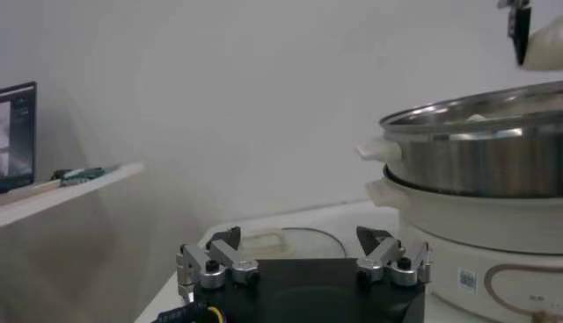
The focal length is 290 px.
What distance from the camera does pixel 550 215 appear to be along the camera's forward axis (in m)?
0.243

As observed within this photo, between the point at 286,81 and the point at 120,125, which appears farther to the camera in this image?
the point at 120,125

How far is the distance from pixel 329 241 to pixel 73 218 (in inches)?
29.00

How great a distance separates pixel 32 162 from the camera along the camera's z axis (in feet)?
2.141

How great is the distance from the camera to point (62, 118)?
0.750 m

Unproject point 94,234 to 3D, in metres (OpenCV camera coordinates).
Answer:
(-0.544, 0.202, 0.822)

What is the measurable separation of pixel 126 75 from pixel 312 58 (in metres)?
0.458

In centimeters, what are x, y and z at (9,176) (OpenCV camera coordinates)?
(-62.1, 2.8, 64.6)

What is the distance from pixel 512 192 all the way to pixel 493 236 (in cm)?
5.0

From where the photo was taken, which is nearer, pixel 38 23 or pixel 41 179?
pixel 38 23

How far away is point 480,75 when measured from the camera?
62.5 centimetres

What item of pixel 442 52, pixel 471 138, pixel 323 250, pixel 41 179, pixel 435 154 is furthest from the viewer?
pixel 41 179

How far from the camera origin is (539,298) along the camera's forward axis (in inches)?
10.27

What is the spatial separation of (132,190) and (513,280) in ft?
2.651

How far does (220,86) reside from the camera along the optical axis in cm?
69.3

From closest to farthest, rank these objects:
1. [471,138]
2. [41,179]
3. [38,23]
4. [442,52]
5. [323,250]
[471,138] → [323,250] → [442,52] → [38,23] → [41,179]

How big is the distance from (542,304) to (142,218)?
822 mm

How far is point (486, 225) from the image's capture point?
274mm

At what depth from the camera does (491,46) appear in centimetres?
61.1

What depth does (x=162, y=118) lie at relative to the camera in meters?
0.724

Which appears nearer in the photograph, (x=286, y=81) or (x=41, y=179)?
(x=286, y=81)

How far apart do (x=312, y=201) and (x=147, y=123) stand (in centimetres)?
46.5

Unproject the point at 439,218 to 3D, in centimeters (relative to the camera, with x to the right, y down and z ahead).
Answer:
(16.8, 5.9, 31.1)
